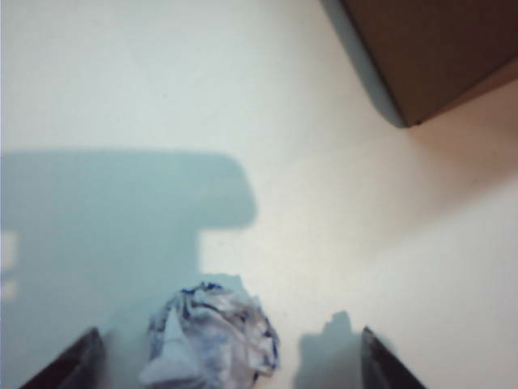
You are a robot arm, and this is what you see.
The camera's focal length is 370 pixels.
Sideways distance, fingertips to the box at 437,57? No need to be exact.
Something like 2 inches right.

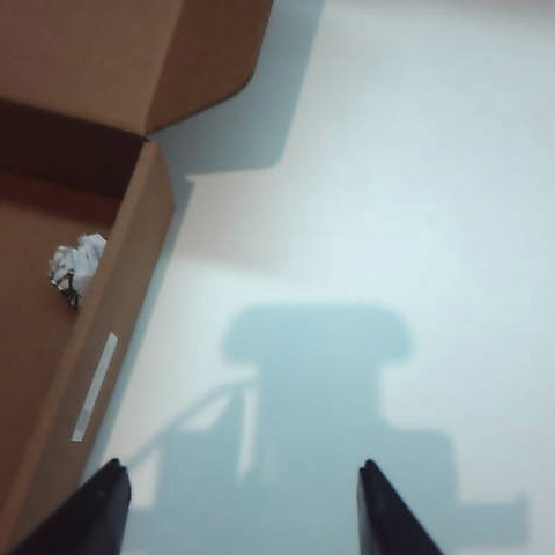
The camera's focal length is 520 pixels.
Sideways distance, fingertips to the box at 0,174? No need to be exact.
Something like 6 inches left.

